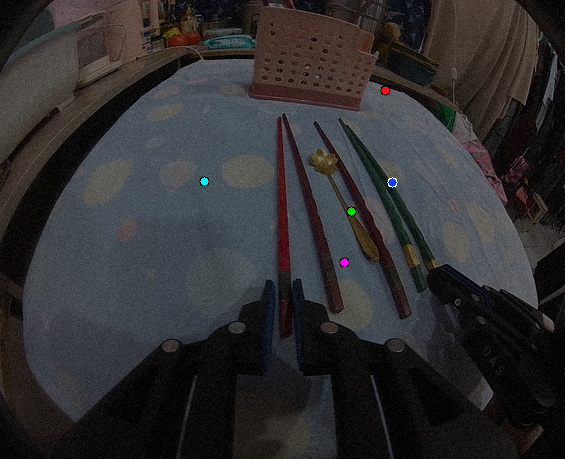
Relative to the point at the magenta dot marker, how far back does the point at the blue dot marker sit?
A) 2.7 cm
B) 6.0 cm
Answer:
B
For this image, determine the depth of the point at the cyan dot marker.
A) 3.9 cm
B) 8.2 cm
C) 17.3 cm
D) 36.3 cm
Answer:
C
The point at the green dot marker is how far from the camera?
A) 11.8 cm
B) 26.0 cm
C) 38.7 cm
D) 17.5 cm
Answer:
D
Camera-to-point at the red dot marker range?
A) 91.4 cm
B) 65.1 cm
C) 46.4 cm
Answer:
C
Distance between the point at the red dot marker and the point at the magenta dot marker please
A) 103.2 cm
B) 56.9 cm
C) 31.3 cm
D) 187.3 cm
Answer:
B
